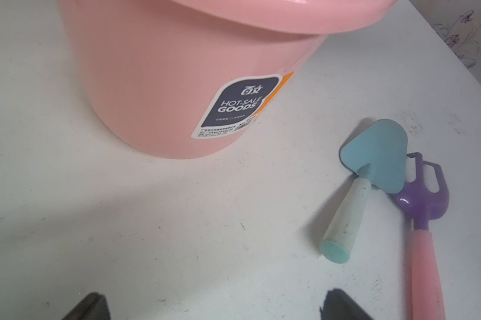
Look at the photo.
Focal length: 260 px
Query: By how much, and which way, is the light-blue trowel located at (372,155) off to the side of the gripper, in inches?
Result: Close to 7.4 inches right.
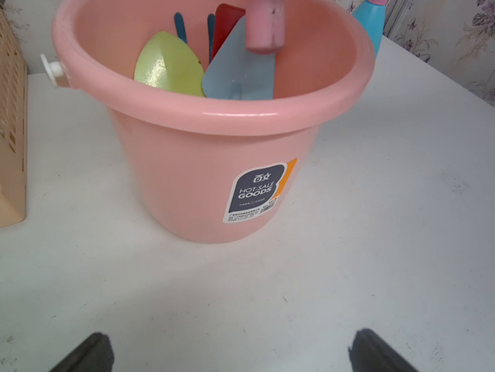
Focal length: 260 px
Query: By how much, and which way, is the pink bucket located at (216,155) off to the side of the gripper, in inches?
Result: Close to 0.4 inches left.
